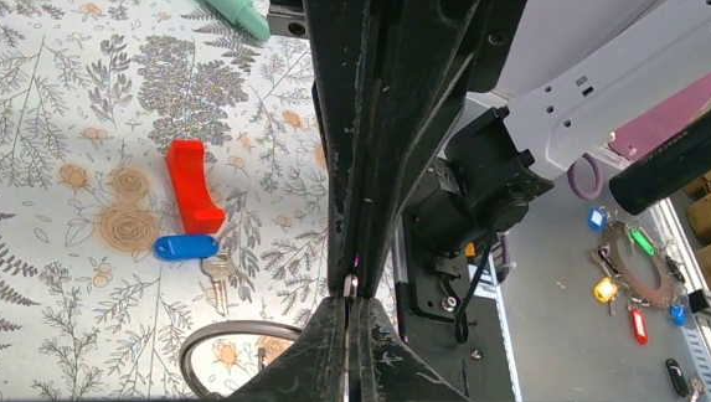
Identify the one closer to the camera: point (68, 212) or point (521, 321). point (68, 212)
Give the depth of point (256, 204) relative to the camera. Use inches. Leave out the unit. 18.5
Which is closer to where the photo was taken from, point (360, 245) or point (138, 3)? point (360, 245)
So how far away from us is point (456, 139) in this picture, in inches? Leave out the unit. 18.7
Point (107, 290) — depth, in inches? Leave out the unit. 14.3
